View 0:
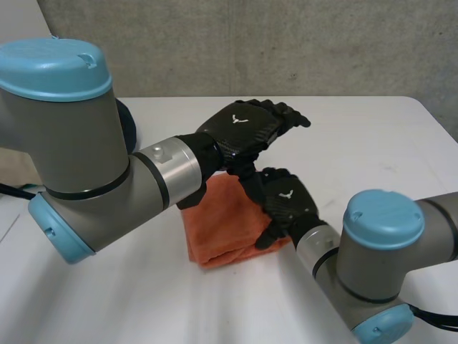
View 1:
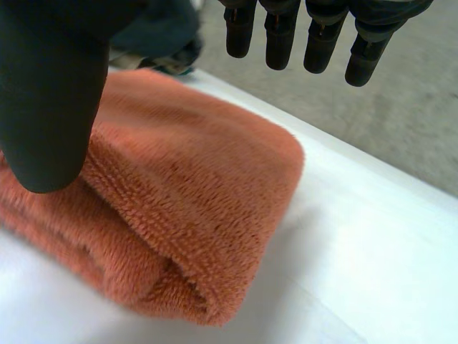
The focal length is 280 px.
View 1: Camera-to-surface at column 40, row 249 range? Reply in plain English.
Looking through the camera, the surface at column 40, row 249 is about 13.0 centimeters away.
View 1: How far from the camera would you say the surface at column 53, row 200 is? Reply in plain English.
Measured from the camera, the surface at column 53, row 200 is 12.4 centimeters away.
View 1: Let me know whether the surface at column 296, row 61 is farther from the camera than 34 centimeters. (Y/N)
Y
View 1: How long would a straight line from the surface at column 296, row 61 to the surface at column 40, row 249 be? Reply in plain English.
As the crow flies, the surface at column 296, row 61 to the surface at column 40, row 249 is 66.4 centimeters.
